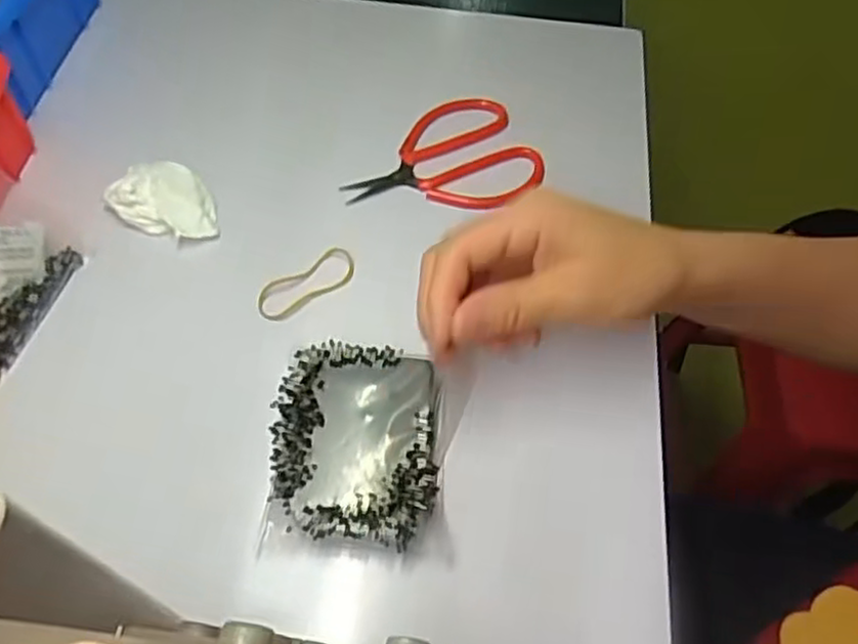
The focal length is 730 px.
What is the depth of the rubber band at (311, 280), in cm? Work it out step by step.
Opposite edges: (258, 312), (354, 259)
Actual size across the view ≈ 5.8 cm
Apparent size = sqrt((354 - 258)^2 + (312 - 259)^2) = 110 px
Distance from the camera = focal length * actual size / apparent size = 730 * 5.8 / 110 = 38.5 cm
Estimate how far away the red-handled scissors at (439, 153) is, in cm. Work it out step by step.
Opposite edges: (345, 186), (539, 184)
Actual size across the view ≈ 11.5 cm
Apparent size = sqrt((539 - 345)^2 + (186 - 184)^2) = 194 px
Distance from the camera = focal length * actual size / apparent size = 730 * 11.5 / 194 = 43.3 cm
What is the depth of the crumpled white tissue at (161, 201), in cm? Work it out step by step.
Opposite edges: (103, 201), (214, 201)
Actual size across the view ≈ 6.0 cm
Apparent size = 214 - 103 = 111 px
Distance from the camera = focal length * actual size / apparent size = 730 * 6.0 / 111 = 39.5 cm
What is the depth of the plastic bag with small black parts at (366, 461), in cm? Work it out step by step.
Opposite edges: (381, 346), (345, 546)
Actual size across the view ≈ 9.1 cm
Apparent size = sqrt((381 - 345)^2 + (546 - 346)^2) = 203 px
Distance from the camera = focal length * actual size / apparent size = 730 * 9.1 / 203 = 32.7 cm
